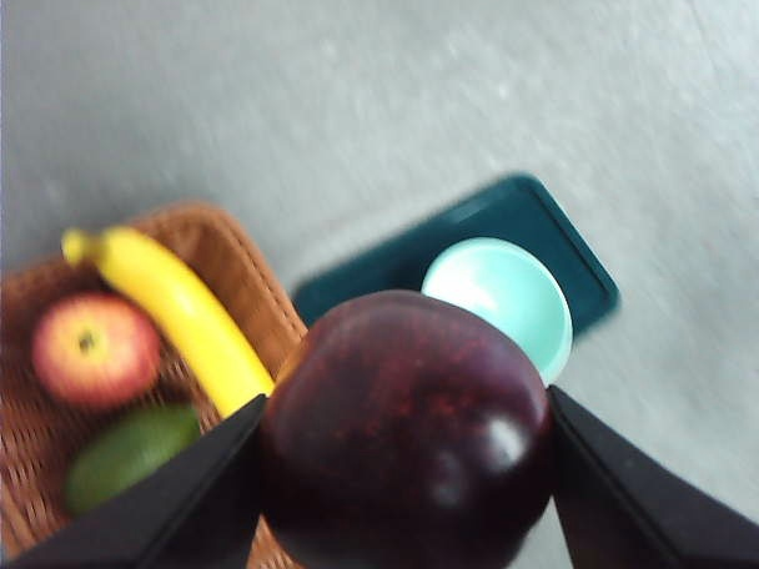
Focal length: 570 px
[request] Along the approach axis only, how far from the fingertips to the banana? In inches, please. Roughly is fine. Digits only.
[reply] 9
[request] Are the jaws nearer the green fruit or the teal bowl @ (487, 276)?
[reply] green fruit
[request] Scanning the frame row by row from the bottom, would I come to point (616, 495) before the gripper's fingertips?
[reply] yes
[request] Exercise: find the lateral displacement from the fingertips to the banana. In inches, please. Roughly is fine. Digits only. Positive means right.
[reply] -7
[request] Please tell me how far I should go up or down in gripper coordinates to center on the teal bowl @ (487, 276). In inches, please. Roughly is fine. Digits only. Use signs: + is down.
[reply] 4
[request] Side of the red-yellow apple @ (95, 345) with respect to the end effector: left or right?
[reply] left
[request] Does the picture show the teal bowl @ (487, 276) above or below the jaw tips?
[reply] above
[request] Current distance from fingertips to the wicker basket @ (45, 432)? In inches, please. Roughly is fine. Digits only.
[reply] 14
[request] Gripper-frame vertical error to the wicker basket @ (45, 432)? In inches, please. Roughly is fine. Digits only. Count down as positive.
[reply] 6
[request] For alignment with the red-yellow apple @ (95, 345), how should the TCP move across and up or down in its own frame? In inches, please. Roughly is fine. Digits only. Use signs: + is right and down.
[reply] [-7, 3]
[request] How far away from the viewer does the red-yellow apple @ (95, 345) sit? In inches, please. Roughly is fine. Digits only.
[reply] 13
